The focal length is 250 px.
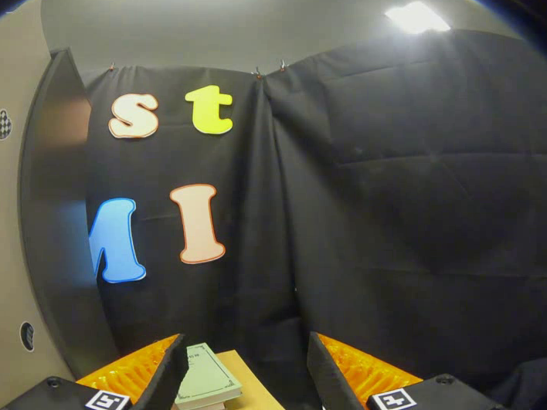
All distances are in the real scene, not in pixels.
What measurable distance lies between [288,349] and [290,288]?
26.4cm

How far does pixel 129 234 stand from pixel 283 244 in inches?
18.74

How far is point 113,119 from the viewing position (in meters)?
0.545

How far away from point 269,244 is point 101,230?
49.5 centimetres

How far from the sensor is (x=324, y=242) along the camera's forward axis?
770mm

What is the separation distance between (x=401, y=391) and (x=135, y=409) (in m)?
0.097

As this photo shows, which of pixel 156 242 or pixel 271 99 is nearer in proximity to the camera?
pixel 156 242

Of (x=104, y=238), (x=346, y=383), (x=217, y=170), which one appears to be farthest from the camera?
(x=217, y=170)

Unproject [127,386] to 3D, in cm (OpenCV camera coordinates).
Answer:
(-5.8, 8.2, 6.0)

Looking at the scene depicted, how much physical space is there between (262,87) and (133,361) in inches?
40.05

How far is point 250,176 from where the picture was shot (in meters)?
0.772

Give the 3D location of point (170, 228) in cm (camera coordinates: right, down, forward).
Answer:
(-27.4, 6.5, 61.4)

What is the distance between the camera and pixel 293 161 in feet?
2.731

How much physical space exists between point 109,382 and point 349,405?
99 mm

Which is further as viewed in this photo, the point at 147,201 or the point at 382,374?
the point at 147,201

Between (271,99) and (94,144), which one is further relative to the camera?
(271,99)

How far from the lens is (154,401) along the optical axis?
5.9cm

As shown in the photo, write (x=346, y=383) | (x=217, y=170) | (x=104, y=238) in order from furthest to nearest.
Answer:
(x=217, y=170) > (x=104, y=238) > (x=346, y=383)

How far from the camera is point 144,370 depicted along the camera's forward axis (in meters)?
0.077

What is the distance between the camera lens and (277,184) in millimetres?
820

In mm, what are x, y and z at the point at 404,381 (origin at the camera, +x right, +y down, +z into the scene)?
(61, 82, 70)

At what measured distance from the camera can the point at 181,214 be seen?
0.638 metres

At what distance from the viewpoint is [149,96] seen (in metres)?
0.614
